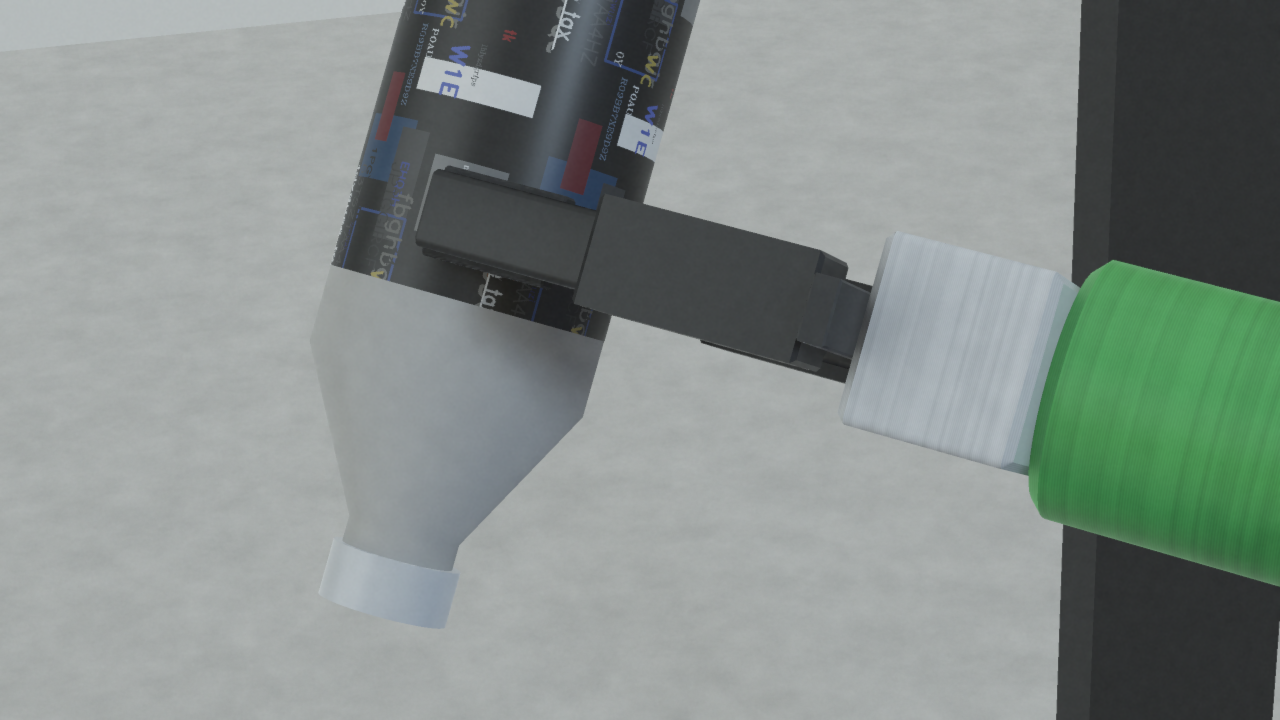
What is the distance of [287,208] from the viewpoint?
3686 mm

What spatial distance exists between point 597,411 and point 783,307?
8.296 ft

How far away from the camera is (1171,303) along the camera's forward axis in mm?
550

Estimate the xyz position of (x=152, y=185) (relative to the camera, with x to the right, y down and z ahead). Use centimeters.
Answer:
(-68.2, -24.4, 378.6)

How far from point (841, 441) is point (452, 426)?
2.397 m

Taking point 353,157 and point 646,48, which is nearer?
point 646,48

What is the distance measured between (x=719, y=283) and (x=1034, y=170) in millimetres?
3236

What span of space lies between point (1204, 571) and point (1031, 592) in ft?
3.751

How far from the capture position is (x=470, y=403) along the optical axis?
1.931ft

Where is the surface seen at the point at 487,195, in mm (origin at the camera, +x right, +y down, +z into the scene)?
(-32, -35, 570)

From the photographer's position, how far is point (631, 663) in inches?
100.53

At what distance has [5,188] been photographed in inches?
149.39

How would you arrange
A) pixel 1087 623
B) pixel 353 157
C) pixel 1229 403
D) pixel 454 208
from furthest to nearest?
pixel 353 157
pixel 1087 623
pixel 454 208
pixel 1229 403

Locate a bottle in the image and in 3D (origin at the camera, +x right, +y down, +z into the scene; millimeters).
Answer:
(454, 337), at (-40, -5, 586)

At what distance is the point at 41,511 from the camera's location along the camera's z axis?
2.882m

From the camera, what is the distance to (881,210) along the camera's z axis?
141.97 inches

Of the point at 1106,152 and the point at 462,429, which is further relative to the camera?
the point at 1106,152

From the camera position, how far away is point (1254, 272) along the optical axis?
1.447 m
